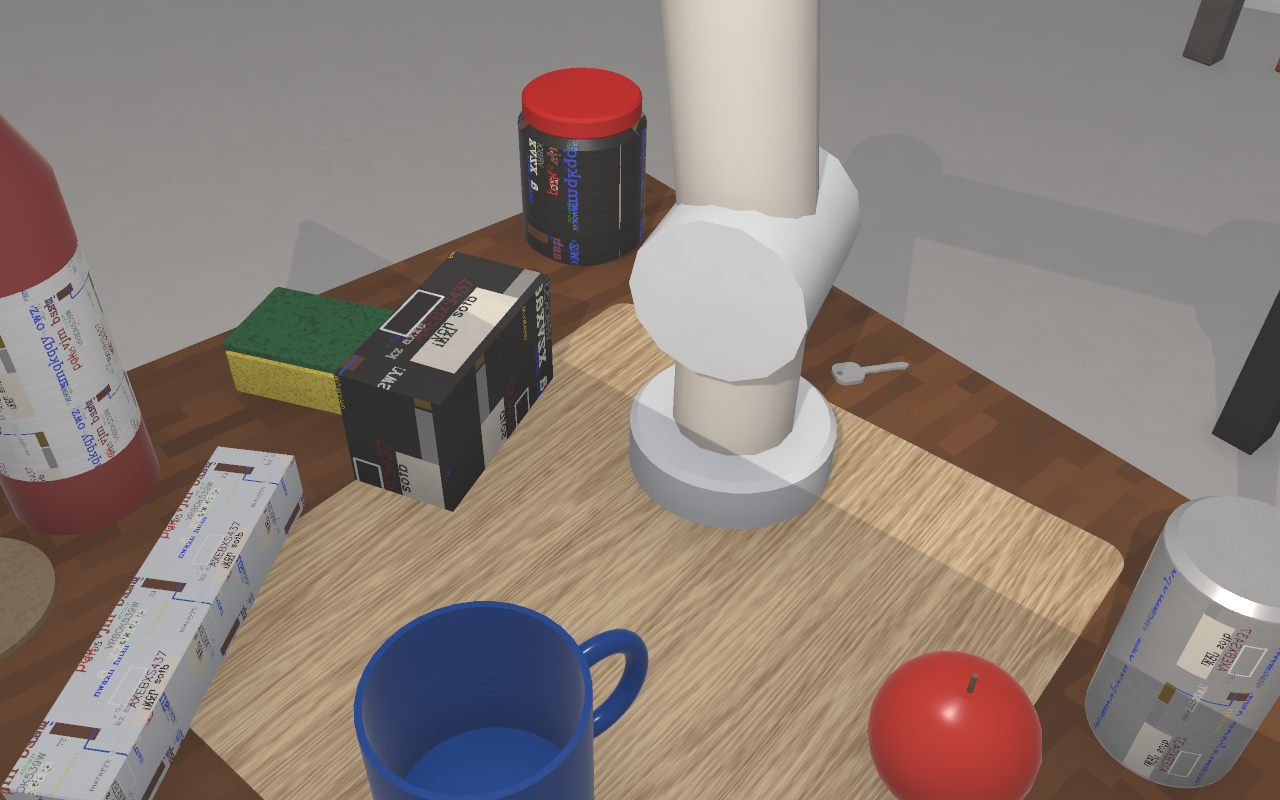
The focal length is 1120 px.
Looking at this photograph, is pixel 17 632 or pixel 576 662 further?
pixel 17 632

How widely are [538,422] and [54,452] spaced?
25.5 cm

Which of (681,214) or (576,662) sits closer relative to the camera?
(576,662)

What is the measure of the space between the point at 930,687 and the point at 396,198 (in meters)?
1.923

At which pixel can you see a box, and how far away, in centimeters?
(447, 379), 57.1 centimeters

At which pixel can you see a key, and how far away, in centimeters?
(858, 373), 70.3 centimeters

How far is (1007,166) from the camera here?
2.354m

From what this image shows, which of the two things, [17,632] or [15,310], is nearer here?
[15,310]

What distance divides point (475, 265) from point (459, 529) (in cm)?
15.6

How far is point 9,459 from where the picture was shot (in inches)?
21.95

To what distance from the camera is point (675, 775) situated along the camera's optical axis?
19.33 inches

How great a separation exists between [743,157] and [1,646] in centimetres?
41.6

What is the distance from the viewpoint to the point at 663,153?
7.768ft

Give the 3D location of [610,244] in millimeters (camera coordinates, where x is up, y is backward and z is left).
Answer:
(108, -780, 21)

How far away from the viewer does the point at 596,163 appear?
2.413 ft

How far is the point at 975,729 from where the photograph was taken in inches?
17.30

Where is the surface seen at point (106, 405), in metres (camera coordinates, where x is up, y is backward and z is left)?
(-0.003, -0.566, 0.269)

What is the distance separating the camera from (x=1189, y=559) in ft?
1.418

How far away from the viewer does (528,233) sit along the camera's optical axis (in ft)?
2.611
